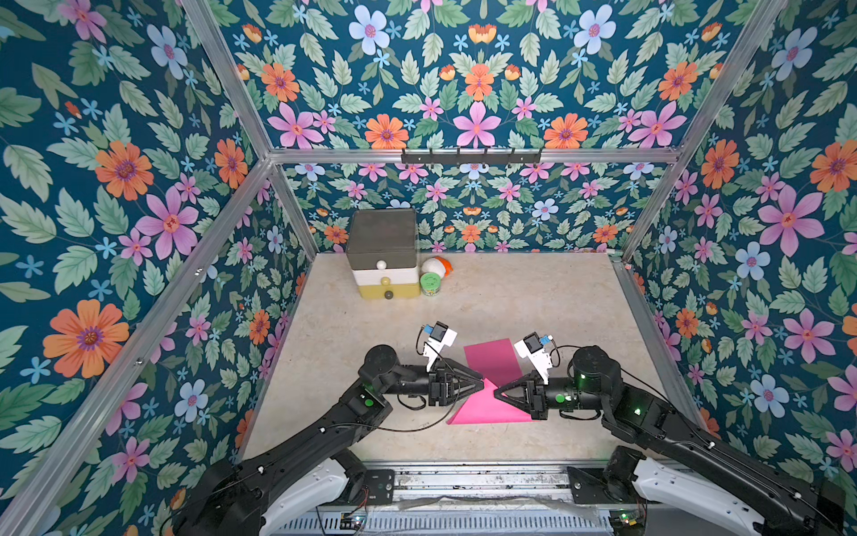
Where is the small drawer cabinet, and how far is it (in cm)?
(382, 255), 94.5 cm
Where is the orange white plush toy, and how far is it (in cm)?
(434, 264), 111.3 cm
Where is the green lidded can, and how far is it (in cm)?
(430, 283), 107.0 cm
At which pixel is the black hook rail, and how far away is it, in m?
(459, 159), 0.948 m
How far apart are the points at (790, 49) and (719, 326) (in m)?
0.61
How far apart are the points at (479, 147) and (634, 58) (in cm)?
41.7
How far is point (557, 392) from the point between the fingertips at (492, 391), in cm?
12.5
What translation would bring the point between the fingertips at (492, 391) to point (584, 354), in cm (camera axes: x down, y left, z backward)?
-9.5, -14.2, 9.7
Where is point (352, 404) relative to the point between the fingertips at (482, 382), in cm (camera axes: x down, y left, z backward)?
2.4, 23.8, 4.9
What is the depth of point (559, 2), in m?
0.69
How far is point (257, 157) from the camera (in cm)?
92.9
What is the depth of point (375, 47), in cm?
75.3
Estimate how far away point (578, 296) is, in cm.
111.5
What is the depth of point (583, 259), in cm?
122.3
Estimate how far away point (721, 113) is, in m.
0.83
